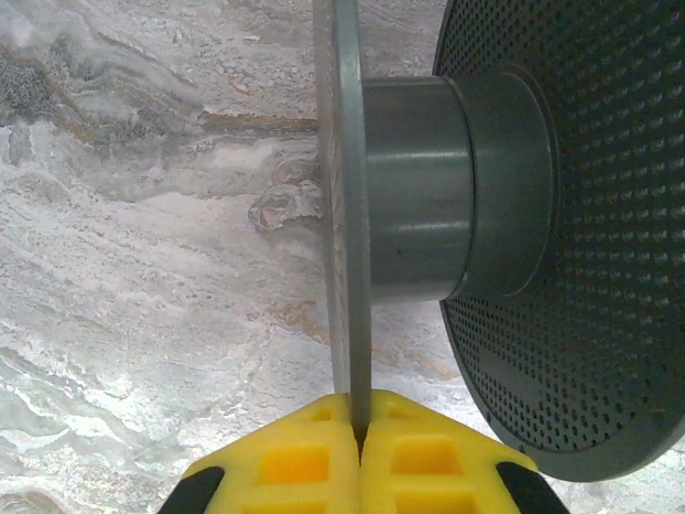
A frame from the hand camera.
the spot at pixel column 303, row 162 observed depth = 0.257 m
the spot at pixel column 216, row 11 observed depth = 0.247 m
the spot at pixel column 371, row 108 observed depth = 0.121 m
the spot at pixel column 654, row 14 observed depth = 0.084 m
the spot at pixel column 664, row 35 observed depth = 0.082 m
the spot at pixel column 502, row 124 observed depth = 0.119 m
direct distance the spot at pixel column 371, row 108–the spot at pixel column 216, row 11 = 0.180 m
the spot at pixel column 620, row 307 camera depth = 0.096 m
